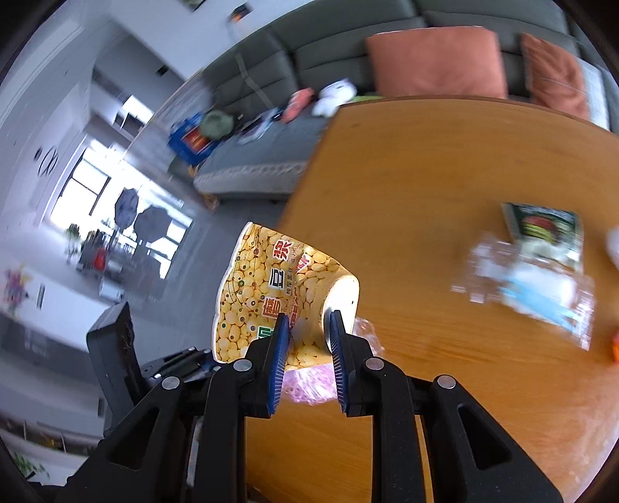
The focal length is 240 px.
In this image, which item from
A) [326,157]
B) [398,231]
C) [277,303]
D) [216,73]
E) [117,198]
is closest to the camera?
[277,303]

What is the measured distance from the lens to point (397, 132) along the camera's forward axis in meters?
0.358

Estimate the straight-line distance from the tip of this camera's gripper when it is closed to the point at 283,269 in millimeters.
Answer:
36

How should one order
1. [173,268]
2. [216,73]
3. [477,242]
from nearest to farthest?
1. [477,242]
2. [216,73]
3. [173,268]

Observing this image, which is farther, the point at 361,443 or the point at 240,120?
the point at 240,120

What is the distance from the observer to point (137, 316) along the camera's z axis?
2195 millimetres

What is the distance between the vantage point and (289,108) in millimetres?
1081

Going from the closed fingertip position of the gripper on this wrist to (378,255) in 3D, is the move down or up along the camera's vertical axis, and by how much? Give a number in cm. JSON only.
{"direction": "up", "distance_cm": 4.2}

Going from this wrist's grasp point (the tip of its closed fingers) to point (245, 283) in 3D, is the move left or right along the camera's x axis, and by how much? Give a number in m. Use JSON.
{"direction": "left", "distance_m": 0.041}

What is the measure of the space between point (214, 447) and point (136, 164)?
202.4 cm

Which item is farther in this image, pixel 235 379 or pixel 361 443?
pixel 361 443

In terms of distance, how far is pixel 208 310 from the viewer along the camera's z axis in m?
1.510

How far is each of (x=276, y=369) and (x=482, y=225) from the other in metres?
0.284

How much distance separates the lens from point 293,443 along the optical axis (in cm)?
23.7

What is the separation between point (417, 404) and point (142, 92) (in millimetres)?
3976

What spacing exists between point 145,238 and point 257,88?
2.864 metres

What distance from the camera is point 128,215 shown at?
331.5 centimetres

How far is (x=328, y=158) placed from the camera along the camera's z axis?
1.362 ft

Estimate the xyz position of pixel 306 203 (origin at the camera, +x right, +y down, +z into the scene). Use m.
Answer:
(-0.005, -0.096, 0.393)

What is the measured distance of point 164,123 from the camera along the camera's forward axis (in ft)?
4.466

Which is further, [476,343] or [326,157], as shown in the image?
[326,157]

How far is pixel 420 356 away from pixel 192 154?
5.936ft

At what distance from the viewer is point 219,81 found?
1.311 m

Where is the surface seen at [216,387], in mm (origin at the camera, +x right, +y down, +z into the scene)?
(-29, 40, 62)

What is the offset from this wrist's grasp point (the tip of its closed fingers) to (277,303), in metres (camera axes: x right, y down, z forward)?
(-0.020, -0.012, 0.004)

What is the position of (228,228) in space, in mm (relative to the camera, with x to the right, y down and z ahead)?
(-633, -249, 1748)

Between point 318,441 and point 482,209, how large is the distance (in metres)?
0.353
